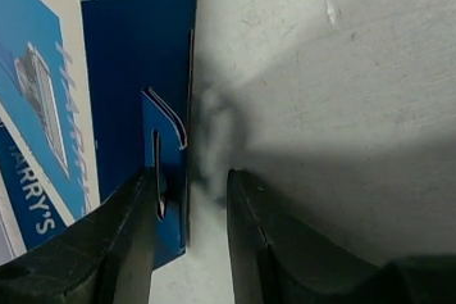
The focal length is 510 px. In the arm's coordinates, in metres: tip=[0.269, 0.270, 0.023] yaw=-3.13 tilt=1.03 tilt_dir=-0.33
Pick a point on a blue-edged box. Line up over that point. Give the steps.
Blue-edged box: at (77, 18)
Spot straight below the gripper: (183, 173)
Offset right in the picture: about -0.019 m
Offset up in the picture: about 0.045 m
Picture right, in the arm's axes = (cos(yaw), sin(yaw)) = (cos(-3.13), sin(-3.13)) = (-1.000, -0.012)
Picture up, in the arm's axes = (-sin(yaw), cos(yaw)) = (0.012, -1.000)
Move = offset right * picture right + offset up * picture up = -0.019 * (-1.000, -0.012) + 0.045 * (0.012, -1.000) = (0.020, -0.045) m
Target = tip + move = (0.269, 0.270) + (0.020, -0.045) = (0.289, 0.225) m
Distance to move = sqrt(0.020^2 + (-0.045)^2) = 0.049 m
Lined up before the move (within 0.02 m)? 0.049 >= 0.02, so no
